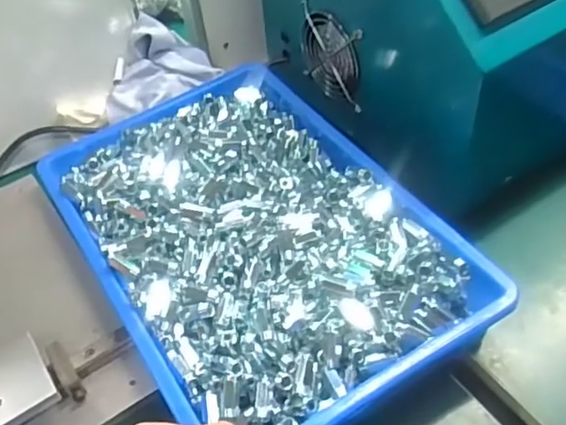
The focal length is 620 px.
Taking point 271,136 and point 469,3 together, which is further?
point 271,136

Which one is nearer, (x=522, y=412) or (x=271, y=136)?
(x=522, y=412)

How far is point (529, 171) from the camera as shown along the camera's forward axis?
559 mm

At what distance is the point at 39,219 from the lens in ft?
1.873

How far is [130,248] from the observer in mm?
479

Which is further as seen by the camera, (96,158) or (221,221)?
(96,158)

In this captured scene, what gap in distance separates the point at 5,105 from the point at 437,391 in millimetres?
483

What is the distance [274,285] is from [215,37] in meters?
0.350

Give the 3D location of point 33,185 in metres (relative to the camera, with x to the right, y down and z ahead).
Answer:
(-0.246, -0.027, 0.603)

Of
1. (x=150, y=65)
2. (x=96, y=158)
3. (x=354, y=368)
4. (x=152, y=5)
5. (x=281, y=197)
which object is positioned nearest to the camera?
(x=354, y=368)

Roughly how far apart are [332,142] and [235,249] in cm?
15.3

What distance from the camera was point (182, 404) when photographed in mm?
391

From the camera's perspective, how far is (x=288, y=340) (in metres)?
0.428

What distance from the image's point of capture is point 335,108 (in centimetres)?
63.1

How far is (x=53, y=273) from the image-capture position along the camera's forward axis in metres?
0.526

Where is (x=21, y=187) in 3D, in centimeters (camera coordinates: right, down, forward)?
(-25.8, -2.4, 60.5)

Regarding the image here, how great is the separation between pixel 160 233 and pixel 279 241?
0.095 metres

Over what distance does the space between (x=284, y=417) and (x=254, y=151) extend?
0.767ft

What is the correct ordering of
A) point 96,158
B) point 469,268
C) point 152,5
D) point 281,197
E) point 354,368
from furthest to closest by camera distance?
1. point 152,5
2. point 96,158
3. point 281,197
4. point 469,268
5. point 354,368

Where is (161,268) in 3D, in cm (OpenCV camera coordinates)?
(-9.3, 4.3, 46.7)

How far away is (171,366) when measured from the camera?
0.416 m

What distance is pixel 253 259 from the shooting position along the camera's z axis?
1.529 feet

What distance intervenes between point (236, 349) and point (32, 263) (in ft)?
0.745
